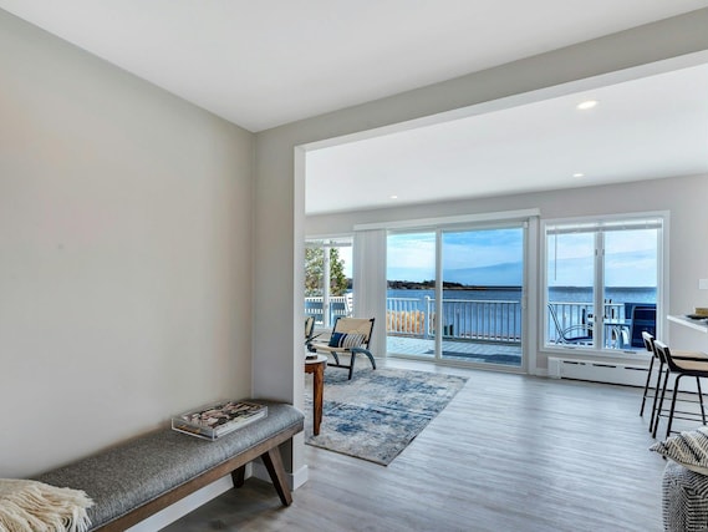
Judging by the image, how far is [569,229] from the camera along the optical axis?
5.18m

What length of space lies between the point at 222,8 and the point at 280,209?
4.04 feet

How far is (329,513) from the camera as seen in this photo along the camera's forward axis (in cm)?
215

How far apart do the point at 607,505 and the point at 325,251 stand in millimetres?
5654

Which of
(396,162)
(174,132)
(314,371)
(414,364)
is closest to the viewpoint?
(174,132)

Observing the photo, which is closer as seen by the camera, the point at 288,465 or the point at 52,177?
the point at 52,177

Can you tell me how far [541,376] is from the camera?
5.19m

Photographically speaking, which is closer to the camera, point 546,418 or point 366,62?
point 366,62

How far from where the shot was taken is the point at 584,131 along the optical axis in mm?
3121

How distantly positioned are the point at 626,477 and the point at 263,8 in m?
3.40

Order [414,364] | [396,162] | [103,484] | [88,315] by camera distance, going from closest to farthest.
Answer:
[103,484] < [88,315] < [396,162] < [414,364]

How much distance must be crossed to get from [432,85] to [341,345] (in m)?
3.81

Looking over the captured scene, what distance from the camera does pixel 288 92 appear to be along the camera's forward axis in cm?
213

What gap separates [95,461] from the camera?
163 centimetres

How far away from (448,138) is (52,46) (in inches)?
105

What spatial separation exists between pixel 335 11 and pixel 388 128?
0.80 meters

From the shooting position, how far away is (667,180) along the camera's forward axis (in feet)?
15.2

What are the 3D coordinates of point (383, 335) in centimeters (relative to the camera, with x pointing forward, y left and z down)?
(638, -49, 116)

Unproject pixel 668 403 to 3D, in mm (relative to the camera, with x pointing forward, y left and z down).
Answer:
(4070, -3224, 1405)

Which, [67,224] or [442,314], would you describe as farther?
[442,314]

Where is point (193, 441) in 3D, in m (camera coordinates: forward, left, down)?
(1.84, 0.79, 0.86)

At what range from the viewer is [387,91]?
84.3 inches

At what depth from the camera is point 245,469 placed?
2490 mm
